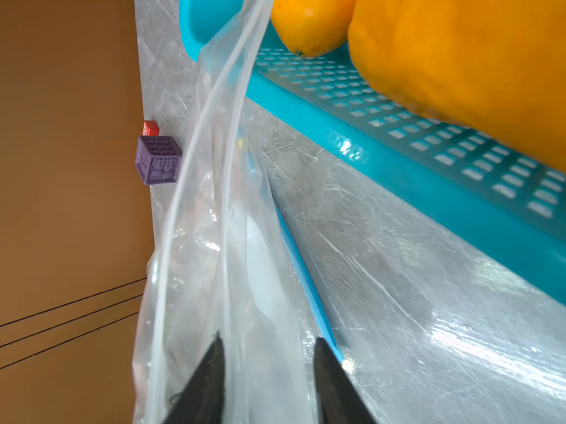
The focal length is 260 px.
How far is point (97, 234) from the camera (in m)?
0.54
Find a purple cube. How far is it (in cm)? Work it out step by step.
Pixel: (157, 161)
Edge pixels: (155, 184), (161, 136)
Size in pixels = √((161 − 155)² + (184 − 136)²) = 48 px
True size ≈ 7.6 cm
Distance from the camera = focal length × true size / size in pixels = 260 × 7.6 / 48 = 41.2 cm
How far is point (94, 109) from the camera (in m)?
0.51
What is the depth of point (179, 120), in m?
0.43
